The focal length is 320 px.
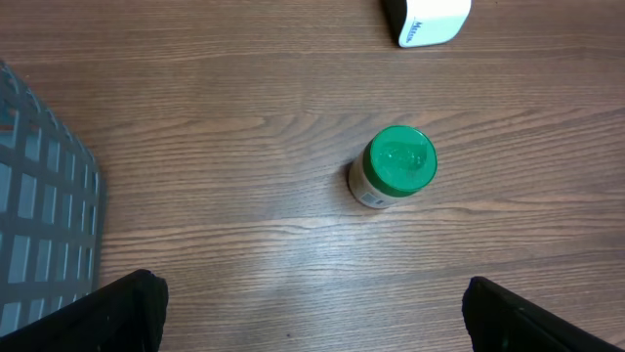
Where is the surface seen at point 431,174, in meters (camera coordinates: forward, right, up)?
(0.290, 0.107, 0.002)

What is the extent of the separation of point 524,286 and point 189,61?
47.4 cm

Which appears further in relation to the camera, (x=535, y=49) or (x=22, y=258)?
(x=535, y=49)

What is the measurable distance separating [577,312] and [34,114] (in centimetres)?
54.0

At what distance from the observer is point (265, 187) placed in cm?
35.2

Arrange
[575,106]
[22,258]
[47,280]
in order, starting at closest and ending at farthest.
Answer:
[22,258], [47,280], [575,106]

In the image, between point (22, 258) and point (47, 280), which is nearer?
point (22, 258)

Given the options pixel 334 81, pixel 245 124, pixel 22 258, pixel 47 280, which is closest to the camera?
pixel 22 258

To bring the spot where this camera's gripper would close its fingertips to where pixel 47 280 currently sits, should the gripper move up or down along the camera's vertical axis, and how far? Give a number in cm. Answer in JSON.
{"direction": "down", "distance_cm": 3.4}

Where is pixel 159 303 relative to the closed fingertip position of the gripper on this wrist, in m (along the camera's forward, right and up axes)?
(0.003, -0.047, -0.006)

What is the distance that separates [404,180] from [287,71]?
209 millimetres

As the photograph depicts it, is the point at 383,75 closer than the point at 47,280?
No

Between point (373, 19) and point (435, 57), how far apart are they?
0.328 feet

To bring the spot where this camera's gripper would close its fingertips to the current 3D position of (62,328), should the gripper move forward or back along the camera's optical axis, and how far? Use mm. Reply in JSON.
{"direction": "back", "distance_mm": 35}

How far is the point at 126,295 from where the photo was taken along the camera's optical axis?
0.08 m

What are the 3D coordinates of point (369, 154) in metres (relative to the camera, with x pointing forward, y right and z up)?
(0.287, 0.050, 0.020)

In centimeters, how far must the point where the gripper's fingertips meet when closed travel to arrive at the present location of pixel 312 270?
24.8

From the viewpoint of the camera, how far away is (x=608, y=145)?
16.97 inches

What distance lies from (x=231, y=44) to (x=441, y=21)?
0.27 metres

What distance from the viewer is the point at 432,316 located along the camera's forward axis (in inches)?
13.28

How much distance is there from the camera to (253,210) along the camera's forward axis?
343mm

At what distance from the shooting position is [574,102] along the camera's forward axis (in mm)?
444

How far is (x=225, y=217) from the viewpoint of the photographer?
0.34 meters

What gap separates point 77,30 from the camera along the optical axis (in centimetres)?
37.6

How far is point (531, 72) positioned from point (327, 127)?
0.32 m

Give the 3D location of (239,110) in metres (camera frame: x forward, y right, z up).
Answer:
(0.374, -0.087, 0.079)

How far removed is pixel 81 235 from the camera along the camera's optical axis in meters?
0.26
